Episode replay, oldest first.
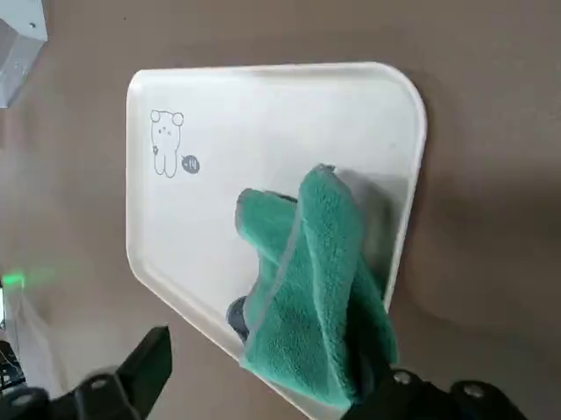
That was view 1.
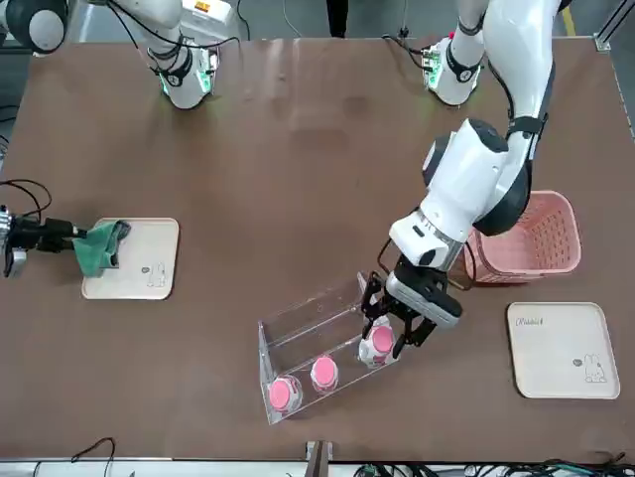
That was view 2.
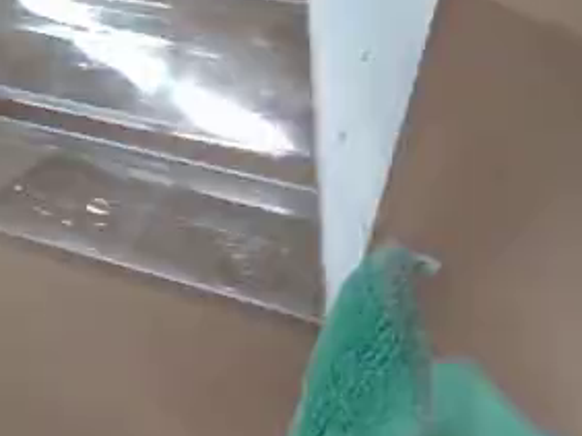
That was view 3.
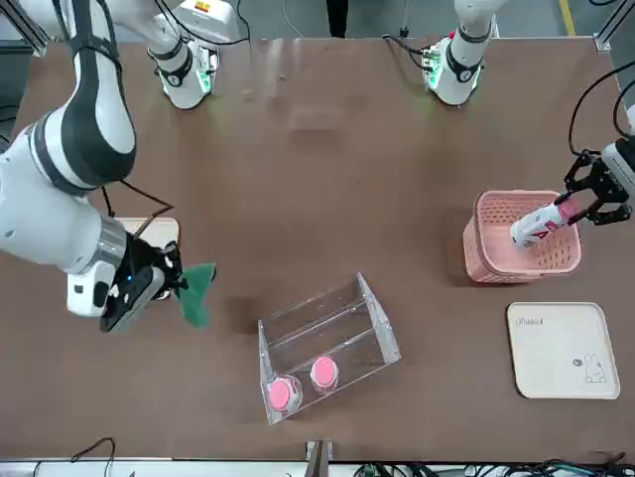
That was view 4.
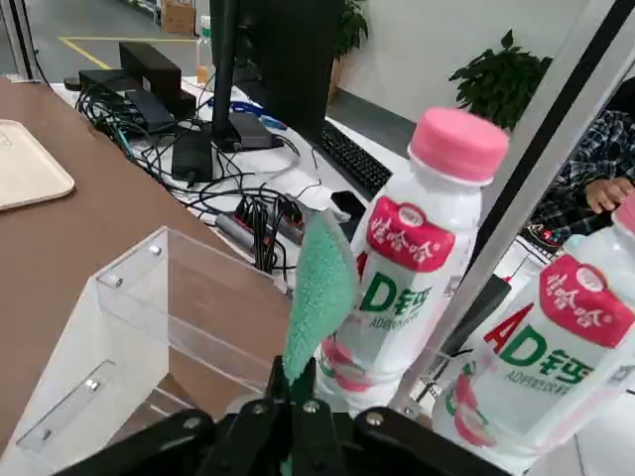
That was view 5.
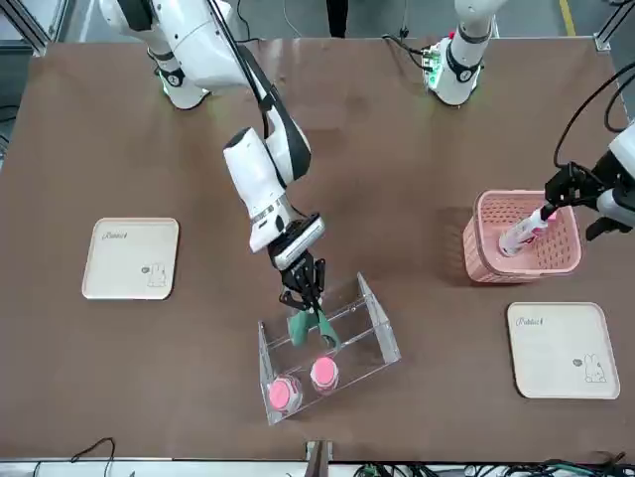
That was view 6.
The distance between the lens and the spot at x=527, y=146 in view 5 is 26.8 cm.
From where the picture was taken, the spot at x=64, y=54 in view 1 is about 49.1 cm away.
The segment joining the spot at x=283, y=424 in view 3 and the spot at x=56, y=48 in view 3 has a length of 32.4 cm.
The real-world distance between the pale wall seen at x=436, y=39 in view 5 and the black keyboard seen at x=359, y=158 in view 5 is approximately 252.6 cm.
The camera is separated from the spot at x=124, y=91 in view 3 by 58.5 cm.
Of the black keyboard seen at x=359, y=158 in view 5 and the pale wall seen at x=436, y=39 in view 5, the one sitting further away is the pale wall.
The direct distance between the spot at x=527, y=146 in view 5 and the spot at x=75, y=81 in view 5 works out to 114.6 cm.
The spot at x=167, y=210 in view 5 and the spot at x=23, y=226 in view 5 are 21.0 cm apart.
